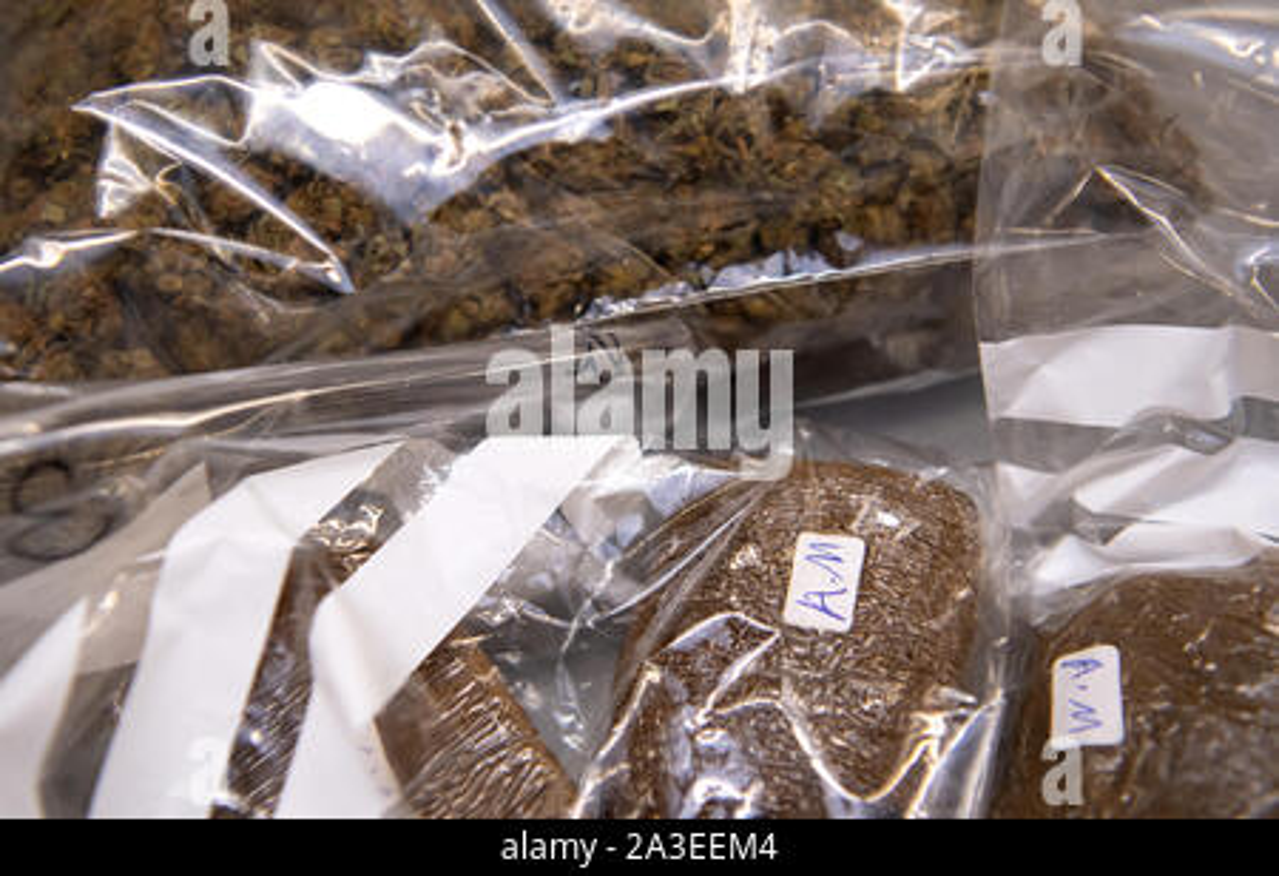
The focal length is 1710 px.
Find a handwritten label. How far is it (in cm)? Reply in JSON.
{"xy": [825, 581], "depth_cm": 41.0}
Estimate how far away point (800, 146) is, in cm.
45.3
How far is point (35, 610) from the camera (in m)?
0.40
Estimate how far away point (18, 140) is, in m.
0.43
